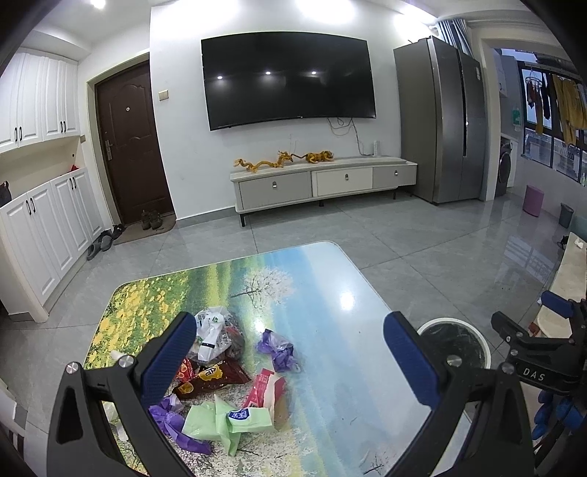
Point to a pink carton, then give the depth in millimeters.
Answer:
(262, 389), 226 millimeters

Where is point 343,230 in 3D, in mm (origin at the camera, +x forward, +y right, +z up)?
(1630, 389, 125)

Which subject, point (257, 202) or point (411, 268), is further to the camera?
point (257, 202)

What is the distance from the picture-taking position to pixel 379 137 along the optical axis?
203.9 centimetres

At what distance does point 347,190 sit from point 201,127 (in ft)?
4.595

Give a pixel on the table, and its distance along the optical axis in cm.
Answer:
(345, 294), 39.0 cm

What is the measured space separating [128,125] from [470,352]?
3.247 m

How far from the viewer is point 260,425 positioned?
0.572ft

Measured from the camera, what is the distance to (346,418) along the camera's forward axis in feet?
0.662

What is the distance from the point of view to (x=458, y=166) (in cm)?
172.9

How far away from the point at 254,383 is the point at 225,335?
8.2 cm

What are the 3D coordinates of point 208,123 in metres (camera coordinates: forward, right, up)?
(1.617, -0.695, 1.047)

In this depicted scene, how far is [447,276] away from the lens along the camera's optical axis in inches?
40.96

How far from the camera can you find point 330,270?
1.488ft

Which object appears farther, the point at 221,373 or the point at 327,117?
the point at 327,117

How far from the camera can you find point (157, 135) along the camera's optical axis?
1543mm

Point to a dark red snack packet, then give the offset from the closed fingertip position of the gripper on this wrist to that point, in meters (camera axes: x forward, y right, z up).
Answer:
(217, 376), offset (0.107, -0.092, -0.127)

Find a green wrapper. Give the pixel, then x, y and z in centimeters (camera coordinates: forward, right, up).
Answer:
(231,420), at (18.3, -6.3, -18.6)

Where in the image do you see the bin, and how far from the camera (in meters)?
(455, 341), 0.492 meters

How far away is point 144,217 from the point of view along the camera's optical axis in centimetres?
208.0

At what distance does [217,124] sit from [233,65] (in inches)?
21.74

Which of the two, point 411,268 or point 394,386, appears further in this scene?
point 411,268

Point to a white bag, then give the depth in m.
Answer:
[211, 330], 0.284 m
